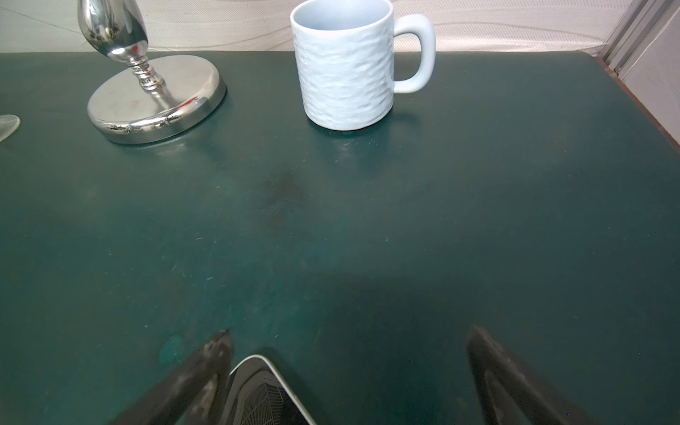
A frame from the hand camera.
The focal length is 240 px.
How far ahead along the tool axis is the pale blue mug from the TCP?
190 mm
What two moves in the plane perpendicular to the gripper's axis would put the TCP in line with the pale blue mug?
2 mm to the left, then 96 mm up
